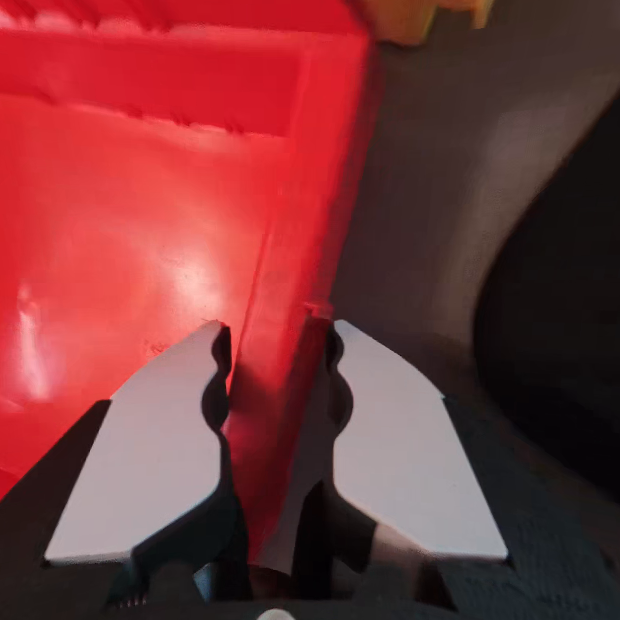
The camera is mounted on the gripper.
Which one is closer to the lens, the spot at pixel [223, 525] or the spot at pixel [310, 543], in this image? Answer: the spot at pixel [223, 525]
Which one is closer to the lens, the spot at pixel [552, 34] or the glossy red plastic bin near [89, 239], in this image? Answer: the spot at pixel [552, 34]
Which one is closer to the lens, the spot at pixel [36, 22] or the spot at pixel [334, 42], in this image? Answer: the spot at pixel [334, 42]
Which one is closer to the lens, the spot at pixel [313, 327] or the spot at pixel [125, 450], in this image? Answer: the spot at pixel [125, 450]
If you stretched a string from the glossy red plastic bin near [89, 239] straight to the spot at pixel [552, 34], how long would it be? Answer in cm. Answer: approx. 18.2 cm
